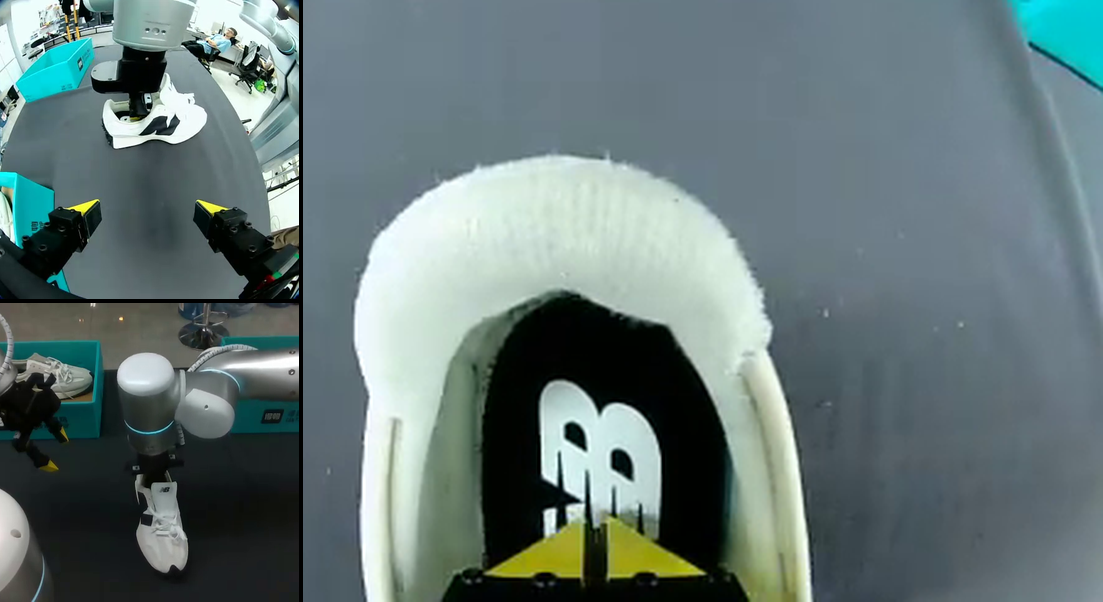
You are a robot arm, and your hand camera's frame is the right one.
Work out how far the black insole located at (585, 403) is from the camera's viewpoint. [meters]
It's 0.113 m away.
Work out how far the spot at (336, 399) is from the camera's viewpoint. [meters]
It's 0.132 m away.
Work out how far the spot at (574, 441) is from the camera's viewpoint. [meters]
It's 0.112 m away.
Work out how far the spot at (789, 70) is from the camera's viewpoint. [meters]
It's 0.185 m away.
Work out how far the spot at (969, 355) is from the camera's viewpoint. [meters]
It's 0.193 m away.
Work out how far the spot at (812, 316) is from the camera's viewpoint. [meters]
It's 0.175 m away.
